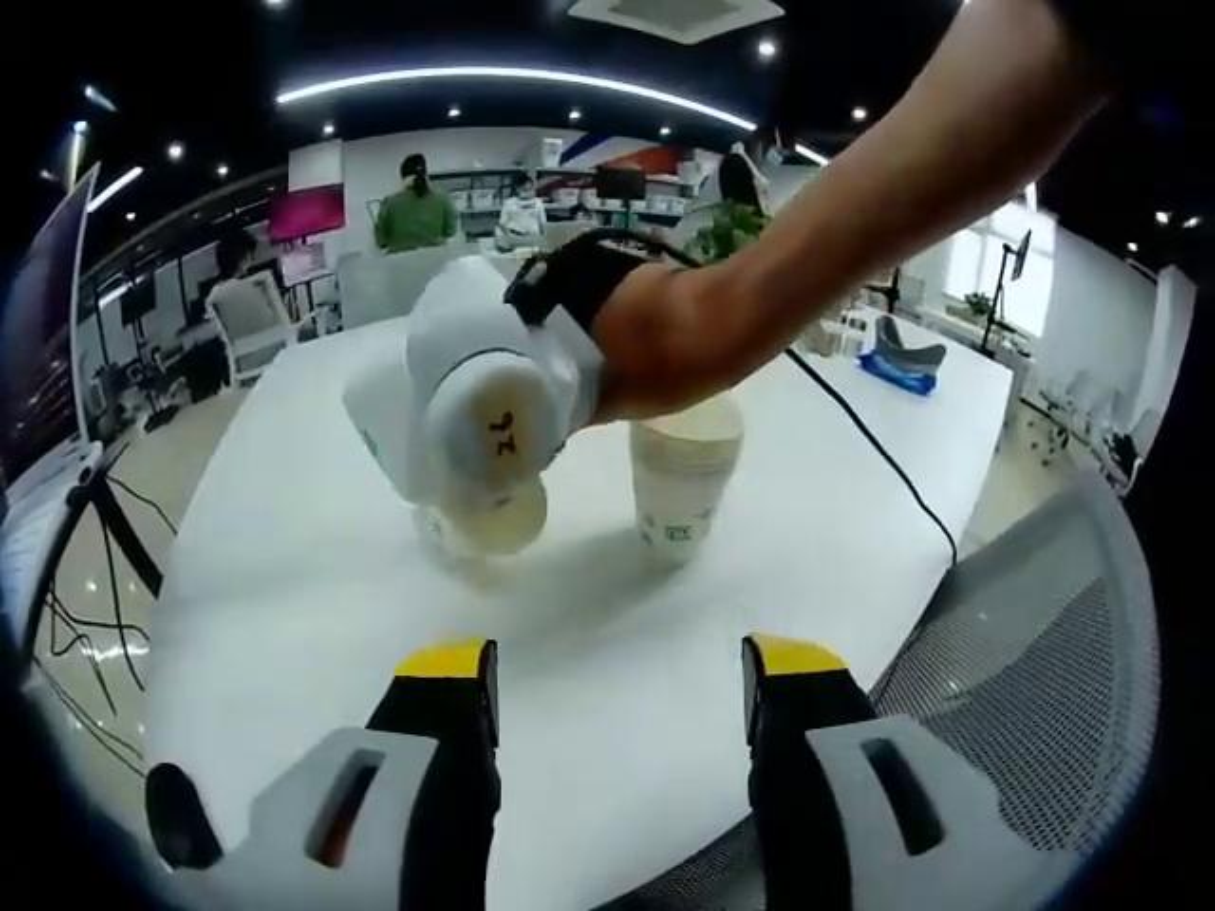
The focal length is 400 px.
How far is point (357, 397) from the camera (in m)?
0.112
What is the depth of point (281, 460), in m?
0.370
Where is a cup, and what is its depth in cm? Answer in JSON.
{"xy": [686, 454], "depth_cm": 23.2}
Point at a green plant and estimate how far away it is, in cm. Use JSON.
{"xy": [735, 226], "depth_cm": 71.0}
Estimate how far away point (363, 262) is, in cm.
85.2
